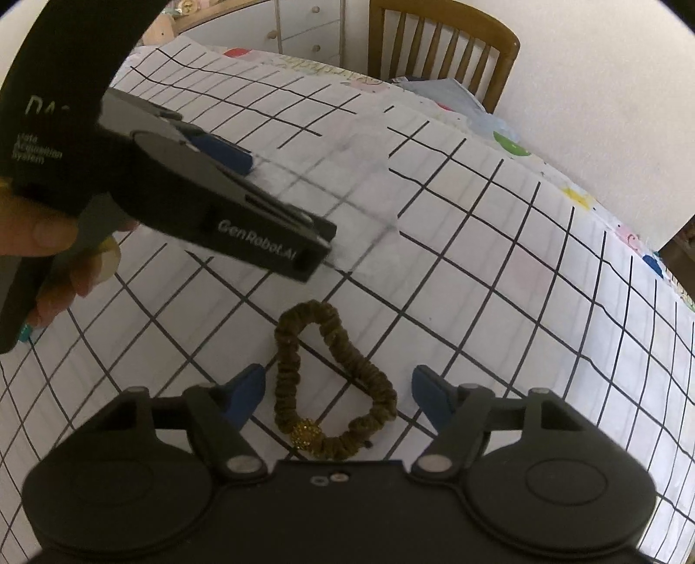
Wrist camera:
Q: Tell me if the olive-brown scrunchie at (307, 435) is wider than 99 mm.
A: no
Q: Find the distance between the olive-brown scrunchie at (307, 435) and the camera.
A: 14.1 cm, roughly.
